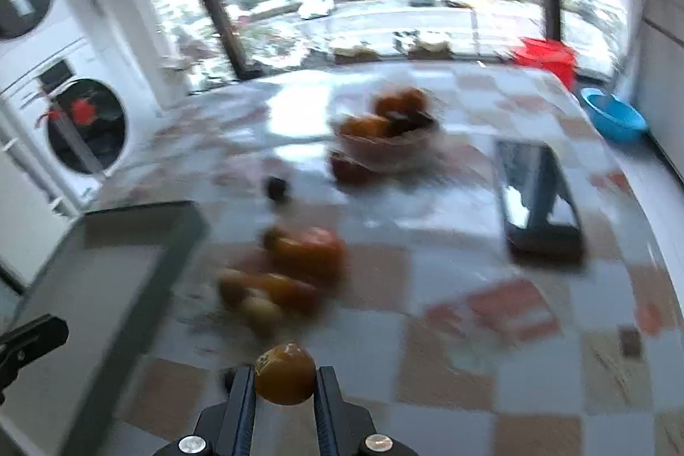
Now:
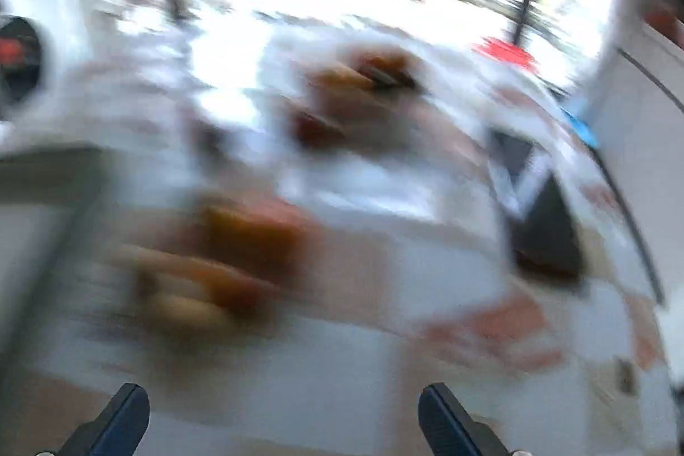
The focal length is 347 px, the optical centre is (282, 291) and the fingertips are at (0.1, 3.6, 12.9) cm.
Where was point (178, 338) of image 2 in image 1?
[261, 329]
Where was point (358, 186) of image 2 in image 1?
[383, 210]
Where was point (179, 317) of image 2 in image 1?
[255, 313]
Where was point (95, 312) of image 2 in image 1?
[193, 316]
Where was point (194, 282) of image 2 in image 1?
[264, 290]
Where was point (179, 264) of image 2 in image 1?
[253, 279]
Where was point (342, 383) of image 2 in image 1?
[368, 353]
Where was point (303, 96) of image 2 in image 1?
[340, 143]
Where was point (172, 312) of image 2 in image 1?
[250, 311]
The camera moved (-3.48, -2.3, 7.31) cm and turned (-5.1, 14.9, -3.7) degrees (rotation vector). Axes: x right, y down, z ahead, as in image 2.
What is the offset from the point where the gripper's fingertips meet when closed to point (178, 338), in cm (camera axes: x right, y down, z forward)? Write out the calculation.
In image 1: (261, 329)
Lens distortion: small
Corrected for the turn = (261, 329) rotated by (5.1, -14.9, 3.7) degrees = (166, 294)
Parallax in y = 294 - 338 = -44 px
Pixels from centre = 294 - 291 = 3 px
Depth = (focal length * move down - pixels from centre * move ahead) / parallax = (347 * (-2.3) - 3 * 7.31) / (-44) = (-798.1 - 21.93) / (-44) = -820.03 / (-44) = 18.6 cm
Right of the camera: about -5.8 cm
Down from the camera: about 2.6 cm
From the fingertips = (right, down, depth) - fingertips = (-5.8, 2.6, 18.6) - (0.1, 3.6, 12.9) = (-5.9, -1.0, 5.7) cm
Is that point where the fingertips would close? no
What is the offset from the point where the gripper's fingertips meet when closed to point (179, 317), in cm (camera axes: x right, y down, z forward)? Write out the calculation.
In image 1: (255, 313)
Lens distortion: small
Corrected for the turn = (255, 313) rotated by (5.1, -14.9, 3.7) degrees = (160, 277)
Parallax in y = 277 - 317 = -40 px
Pixels from centre = 277 - 291 = -14 px
Depth = (focal length * move down - pixels from centre * move ahead) / parallax = (347 * (-2.3) - (-14) * 7.31) / (-40) = (-798.1 - (-102.34)) / (-40) = -695.76 / (-40) = 17.4 cm
Right of the camera: about -5.4 cm
Down from the camera: about 1.3 cm
From the fingertips = (right, down, depth) - fingertips = (-5.4, 1.3, 17.4) - (0.1, 3.6, 12.9) = (-5.5, -2.3, 4.5) cm
Is that point where the fingertips would close? no
